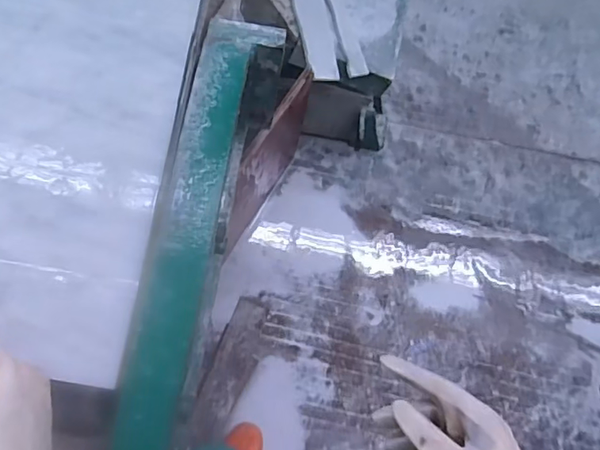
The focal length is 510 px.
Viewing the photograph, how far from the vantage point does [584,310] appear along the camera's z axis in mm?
1351

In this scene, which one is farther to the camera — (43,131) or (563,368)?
(563,368)

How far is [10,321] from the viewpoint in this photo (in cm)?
45.7

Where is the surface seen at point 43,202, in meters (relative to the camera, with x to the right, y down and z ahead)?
(-0.269, -0.023, 0.502)

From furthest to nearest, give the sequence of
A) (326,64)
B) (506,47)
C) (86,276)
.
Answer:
1. (506,47)
2. (326,64)
3. (86,276)

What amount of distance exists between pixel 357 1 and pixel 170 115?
73.1 cm

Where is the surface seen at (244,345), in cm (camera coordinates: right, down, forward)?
(-11.7, 24.3, 105.5)

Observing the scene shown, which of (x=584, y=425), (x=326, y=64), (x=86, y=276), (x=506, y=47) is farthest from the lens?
(x=506, y=47)

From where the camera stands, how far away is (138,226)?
0.516 metres

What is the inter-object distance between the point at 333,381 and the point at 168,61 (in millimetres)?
884

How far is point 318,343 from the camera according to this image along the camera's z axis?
1.248 metres

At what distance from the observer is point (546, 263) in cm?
137.6

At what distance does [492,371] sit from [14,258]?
112.0 cm

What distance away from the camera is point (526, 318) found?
1.332 m

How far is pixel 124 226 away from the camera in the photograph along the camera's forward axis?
51.3 cm

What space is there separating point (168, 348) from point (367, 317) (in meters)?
0.826

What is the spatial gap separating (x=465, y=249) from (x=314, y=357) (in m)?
0.476

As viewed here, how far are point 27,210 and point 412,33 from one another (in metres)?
1.317

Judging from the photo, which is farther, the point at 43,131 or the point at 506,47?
the point at 506,47

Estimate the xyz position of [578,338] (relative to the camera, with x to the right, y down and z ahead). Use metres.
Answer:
(0.649, 0.262, 1.330)

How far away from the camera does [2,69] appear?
20.95 inches

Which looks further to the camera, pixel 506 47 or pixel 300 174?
pixel 506 47

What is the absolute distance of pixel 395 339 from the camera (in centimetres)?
126.9
